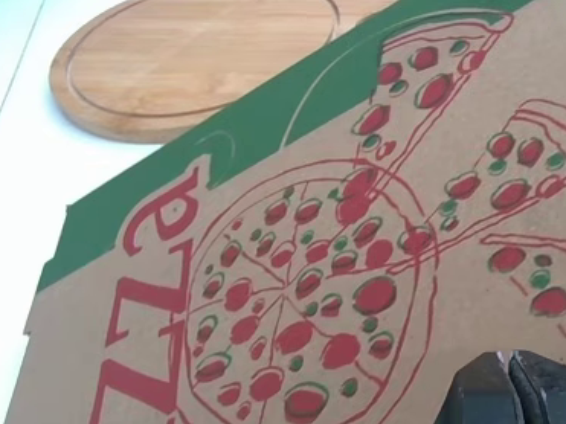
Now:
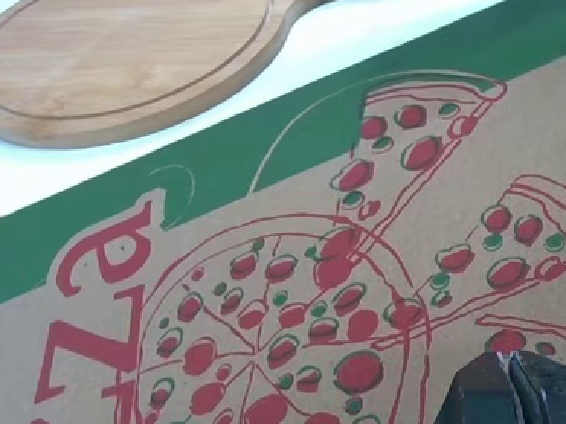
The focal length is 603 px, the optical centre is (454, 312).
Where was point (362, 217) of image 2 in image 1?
[379, 157]
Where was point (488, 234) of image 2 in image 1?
[494, 160]
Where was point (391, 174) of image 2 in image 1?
[405, 115]
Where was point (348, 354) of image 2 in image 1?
[366, 281]
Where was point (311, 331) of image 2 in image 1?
[334, 264]
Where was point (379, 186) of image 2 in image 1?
[394, 127]
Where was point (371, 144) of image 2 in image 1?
[388, 88]
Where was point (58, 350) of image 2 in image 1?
[124, 301]
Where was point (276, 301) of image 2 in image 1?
[304, 240]
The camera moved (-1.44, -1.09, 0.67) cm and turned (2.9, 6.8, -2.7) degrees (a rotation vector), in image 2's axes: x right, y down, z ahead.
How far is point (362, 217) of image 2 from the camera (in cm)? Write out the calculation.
Same point in image 1: (379, 157)
Lens distortion: small
Without the rotation = (379, 157) rotated by (-2.9, -6.8, 2.7) degrees = (313, 181)
Disparity in x = 313 - 362 = -49 px
Pixels from centre = 313 - 454 = -141 px
Depth = (focal length × move right - pixels from centre × move ahead) / disparity = (603 × (-1.44) - (-141) × 0.67) / (-49) = (-868.32 - (-94.47)) / (-49) = -773.85 / (-49) = 15.8 cm
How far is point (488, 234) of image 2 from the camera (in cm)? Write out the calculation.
Same point in image 1: (494, 160)
Lens distortion: small
Without the rotation = (494, 160) rotated by (-2.9, -6.8, 2.7) degrees = (429, 193)
Disparity in x = 429 - 488 = -59 px
Pixels from centre = 429 - 454 = -25 px
Depth = (focal length × move right - pixels from centre × move ahead) / disparity = (603 × (-1.44) - (-25) × 0.67) / (-59) = (-868.32 - (-16.75)) / (-59) = -851.57 / (-59) = 14.4 cm
